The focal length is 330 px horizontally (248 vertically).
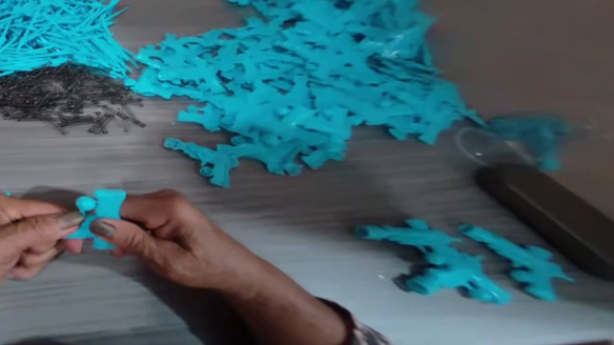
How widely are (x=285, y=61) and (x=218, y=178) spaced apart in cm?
24.3

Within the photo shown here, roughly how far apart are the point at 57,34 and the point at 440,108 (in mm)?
492

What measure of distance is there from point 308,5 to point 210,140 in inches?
13.94

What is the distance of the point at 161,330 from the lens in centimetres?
28.4

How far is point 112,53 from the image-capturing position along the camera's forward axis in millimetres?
361

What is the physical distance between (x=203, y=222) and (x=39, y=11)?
1.239ft

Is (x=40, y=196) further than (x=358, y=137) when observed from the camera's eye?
No

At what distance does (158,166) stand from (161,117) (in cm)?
8.0

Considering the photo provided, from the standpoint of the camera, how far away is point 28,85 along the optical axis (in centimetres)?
28.0

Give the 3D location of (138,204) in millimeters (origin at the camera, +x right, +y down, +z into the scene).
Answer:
(-90, 34, 217)

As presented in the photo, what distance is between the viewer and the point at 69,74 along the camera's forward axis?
0.317 metres

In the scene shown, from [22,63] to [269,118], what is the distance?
294 millimetres

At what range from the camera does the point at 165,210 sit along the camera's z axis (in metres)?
0.216

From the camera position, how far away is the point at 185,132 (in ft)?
1.246

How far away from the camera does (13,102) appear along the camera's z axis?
0.868 ft

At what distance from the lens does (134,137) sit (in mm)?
340

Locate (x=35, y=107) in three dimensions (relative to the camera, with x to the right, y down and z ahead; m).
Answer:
(-0.244, -0.081, 0.280)

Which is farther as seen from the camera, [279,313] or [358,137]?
[358,137]

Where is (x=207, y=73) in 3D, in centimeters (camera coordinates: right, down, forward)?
(-8.7, -15.3, 41.5)

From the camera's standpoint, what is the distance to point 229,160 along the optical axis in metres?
0.393
